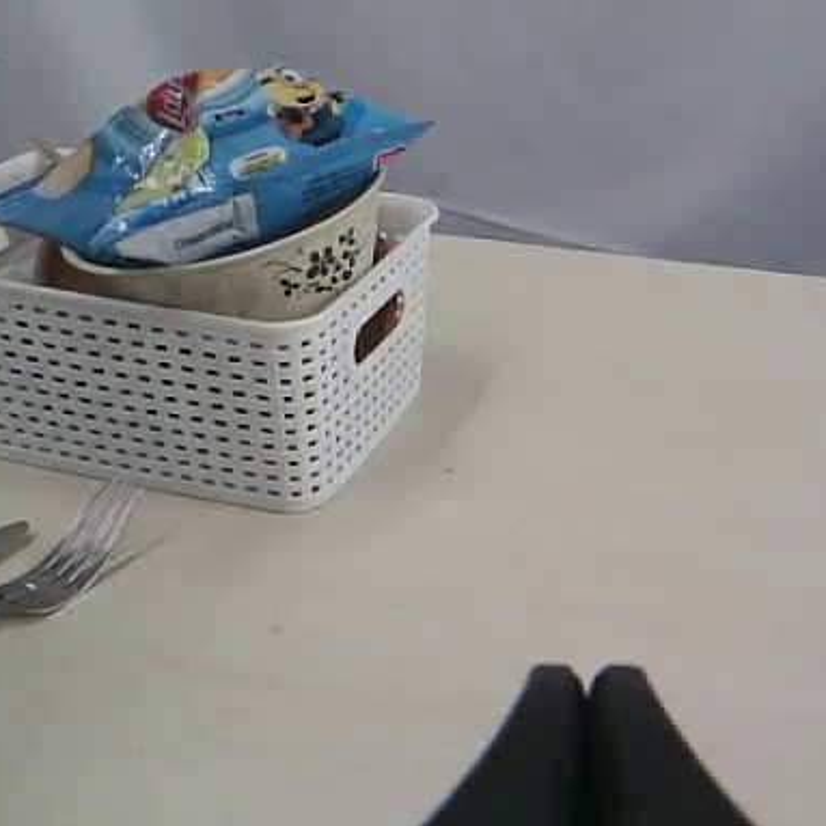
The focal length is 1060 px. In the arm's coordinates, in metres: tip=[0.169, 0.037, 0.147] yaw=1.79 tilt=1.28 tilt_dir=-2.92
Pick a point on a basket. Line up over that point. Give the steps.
Basket: pixel (171, 367)
Where the gripper would land: below the picture
Error right in the picture ≈ -0.145 m
Error up in the picture ≈ 0.275 m
Picture right, in the arm's axes = (cos(yaw), sin(yaw)) = (cos(1.79), sin(1.79)) = (-0.217, 0.976)
Picture up, in the arm's axes = (-sin(yaw), cos(yaw)) = (-0.976, -0.217)
Move = error right × picture right + error up × picture up = -0.145 × (-0.217, 0.976) + 0.275 × (-0.976, -0.217) = (-0.237, -0.201) m
Goal = tip + move = (0.169, 0.037) + (-0.237, -0.201) = (-0.068, -0.164) m
Distance to move = √((-0.237)² + (-0.201)²) = 0.311 m
Lined up before the move (within 0.02 m)? 0.311 ≥ 0.02, so no
